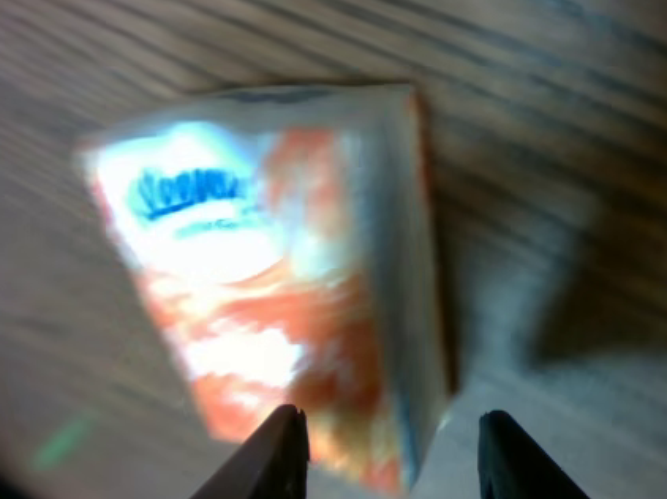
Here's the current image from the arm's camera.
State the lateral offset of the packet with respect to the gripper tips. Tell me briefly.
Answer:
Looks like 2.2 cm left.
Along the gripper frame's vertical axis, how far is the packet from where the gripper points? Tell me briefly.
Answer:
Go 4.8 cm up.
